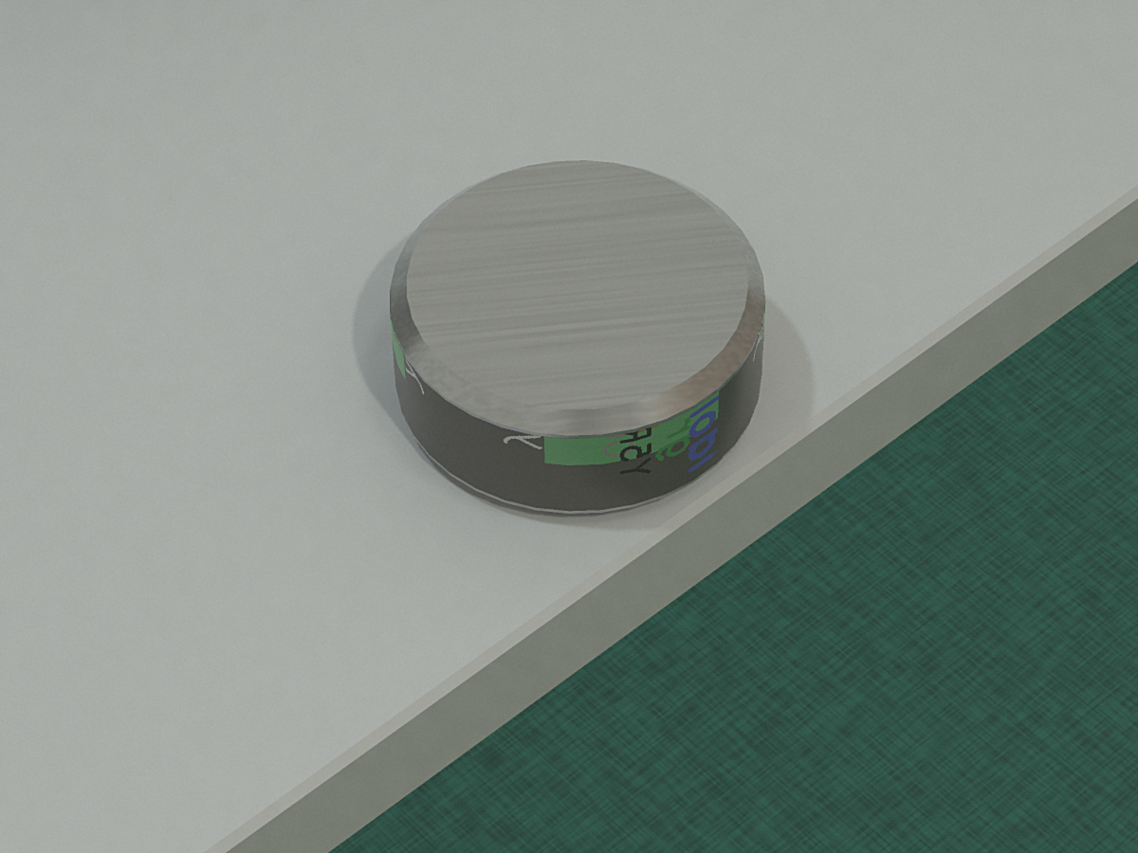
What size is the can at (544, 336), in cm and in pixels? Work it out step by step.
Real span ≈ 8.3 cm
Edge pixels: (392, 336), (762, 336)
Apparent span = 762 - 392 = 370 px
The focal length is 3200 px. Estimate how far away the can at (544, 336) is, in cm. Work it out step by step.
Depth = focal length × real span / apparent span = 3200 × 8.3 / 370 = 71.8 cm
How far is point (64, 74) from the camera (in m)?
0.82
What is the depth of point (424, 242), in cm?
72.9
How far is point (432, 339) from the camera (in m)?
0.71
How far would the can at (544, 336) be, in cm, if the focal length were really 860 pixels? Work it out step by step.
Depth = focal length × real span / apparent span = 860 × 8.3 / 370 = 19.3 cm
